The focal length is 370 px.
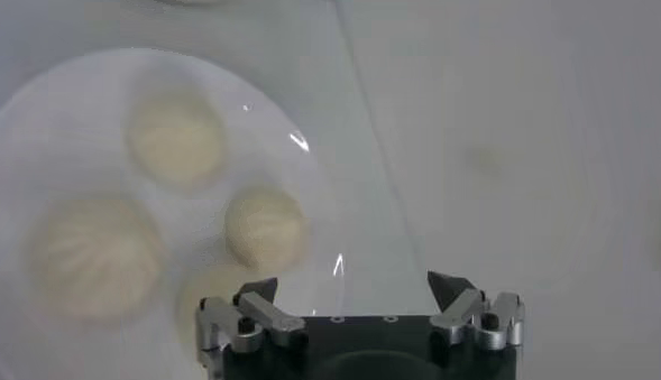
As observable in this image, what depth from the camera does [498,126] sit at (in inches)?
19.67

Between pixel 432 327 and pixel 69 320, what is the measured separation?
224mm

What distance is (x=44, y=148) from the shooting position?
0.815ft

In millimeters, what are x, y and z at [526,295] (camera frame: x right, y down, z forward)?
(267, 144, 491)

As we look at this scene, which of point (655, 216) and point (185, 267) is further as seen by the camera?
point (655, 216)

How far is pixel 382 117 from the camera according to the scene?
0.604 metres

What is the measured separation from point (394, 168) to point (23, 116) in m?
0.468

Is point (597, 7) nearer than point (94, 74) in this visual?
No

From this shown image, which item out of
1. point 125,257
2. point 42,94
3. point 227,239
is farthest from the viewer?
point 227,239

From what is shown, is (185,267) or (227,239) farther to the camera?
(227,239)

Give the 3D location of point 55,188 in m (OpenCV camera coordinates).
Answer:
(-0.186, -0.001, 0.251)

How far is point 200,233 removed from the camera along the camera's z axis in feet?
1.068

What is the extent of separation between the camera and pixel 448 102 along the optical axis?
1.768 ft

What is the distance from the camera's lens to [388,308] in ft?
1.610

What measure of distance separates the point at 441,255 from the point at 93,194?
458 millimetres

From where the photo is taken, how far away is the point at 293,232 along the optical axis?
401mm

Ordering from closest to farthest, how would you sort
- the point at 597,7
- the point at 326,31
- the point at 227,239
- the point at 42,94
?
the point at 42,94 < the point at 227,239 < the point at 597,7 < the point at 326,31

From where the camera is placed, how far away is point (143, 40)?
0.348 m

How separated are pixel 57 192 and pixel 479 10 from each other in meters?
0.534

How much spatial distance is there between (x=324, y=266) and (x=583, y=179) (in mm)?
333

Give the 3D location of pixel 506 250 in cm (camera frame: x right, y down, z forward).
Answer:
(24.4, 8.4, 50.3)

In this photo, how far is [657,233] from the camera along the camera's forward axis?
1.328 ft

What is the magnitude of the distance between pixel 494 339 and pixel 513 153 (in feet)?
1.330
